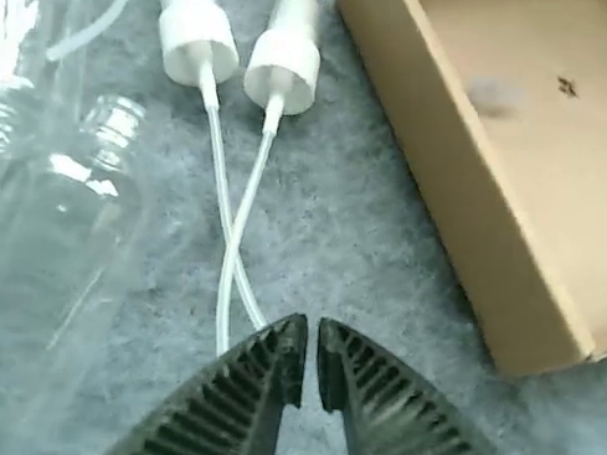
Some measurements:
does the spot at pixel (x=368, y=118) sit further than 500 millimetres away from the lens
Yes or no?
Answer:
no
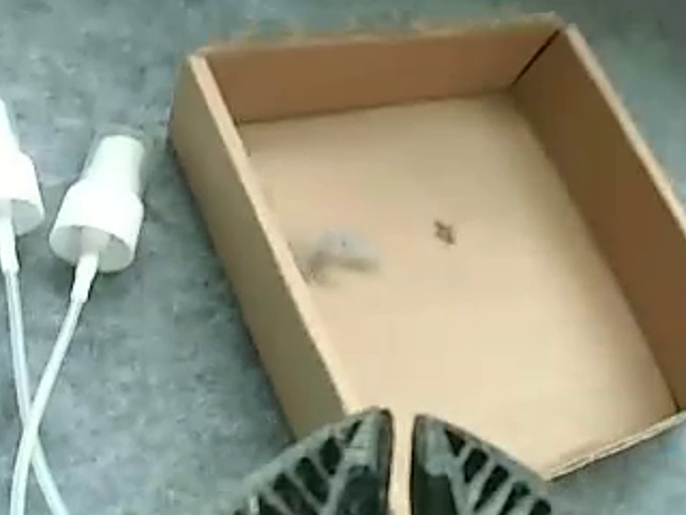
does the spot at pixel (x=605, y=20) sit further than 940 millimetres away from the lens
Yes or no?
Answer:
no
